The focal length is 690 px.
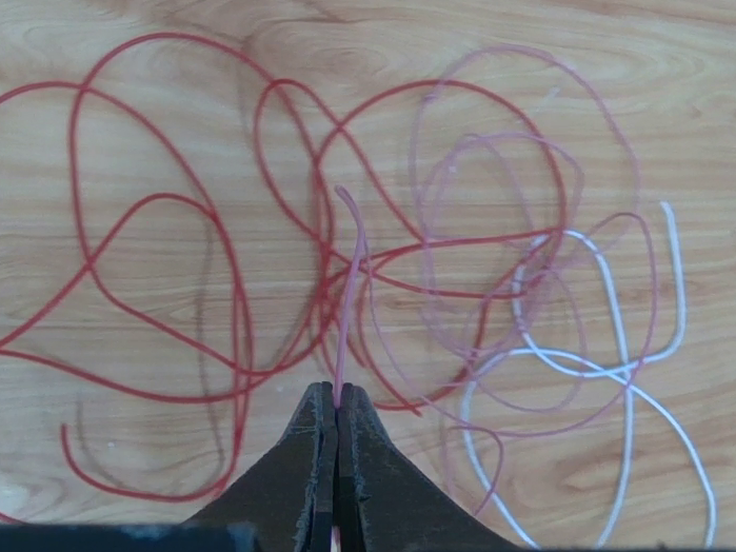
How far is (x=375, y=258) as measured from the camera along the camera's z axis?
0.29 meters

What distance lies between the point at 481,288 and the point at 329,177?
0.08m

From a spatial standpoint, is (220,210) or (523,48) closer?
(220,210)

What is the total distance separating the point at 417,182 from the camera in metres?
0.30

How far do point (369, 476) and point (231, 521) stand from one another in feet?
0.08

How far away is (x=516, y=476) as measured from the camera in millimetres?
299

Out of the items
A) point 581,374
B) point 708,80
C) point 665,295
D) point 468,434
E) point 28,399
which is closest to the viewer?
point 28,399

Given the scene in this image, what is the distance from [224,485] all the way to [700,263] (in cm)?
25.9

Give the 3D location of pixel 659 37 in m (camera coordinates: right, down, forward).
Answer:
(0.149, -0.122, 0.364)

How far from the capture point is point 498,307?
1.006 ft

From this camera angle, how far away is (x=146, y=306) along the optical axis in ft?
0.83

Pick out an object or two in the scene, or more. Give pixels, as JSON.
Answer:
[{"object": "white cable", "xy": [678, 282]}, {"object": "pink cable", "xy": [344, 330]}]

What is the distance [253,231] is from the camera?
271 millimetres

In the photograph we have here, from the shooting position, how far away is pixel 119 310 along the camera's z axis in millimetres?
248

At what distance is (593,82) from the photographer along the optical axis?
0.34 m

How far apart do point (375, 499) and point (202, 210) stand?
7.59 inches

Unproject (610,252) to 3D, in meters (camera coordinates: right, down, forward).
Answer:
(0.116, -0.011, 0.333)

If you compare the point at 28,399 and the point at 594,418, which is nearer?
the point at 28,399
